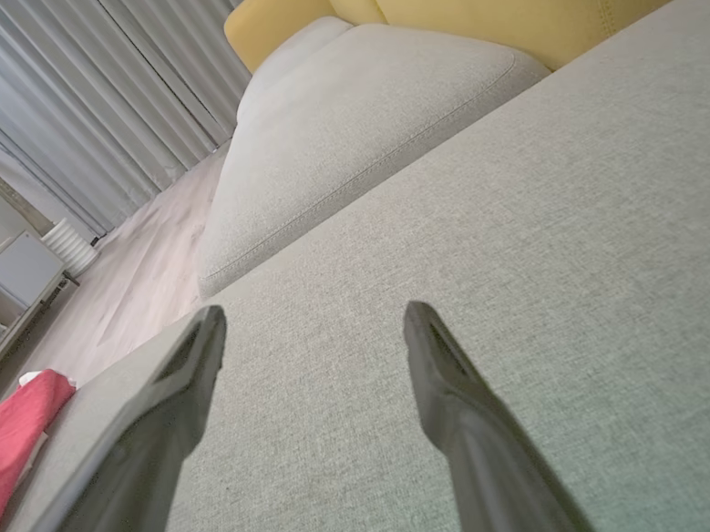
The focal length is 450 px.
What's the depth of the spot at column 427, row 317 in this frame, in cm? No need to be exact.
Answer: 10 centimetres
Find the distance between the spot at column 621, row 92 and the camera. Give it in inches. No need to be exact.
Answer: 12 inches
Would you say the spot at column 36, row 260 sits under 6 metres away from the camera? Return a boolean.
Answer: True
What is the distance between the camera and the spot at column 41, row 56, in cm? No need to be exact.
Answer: 310 centimetres
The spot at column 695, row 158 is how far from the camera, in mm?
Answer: 222 millimetres
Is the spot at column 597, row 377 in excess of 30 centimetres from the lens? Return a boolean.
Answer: False
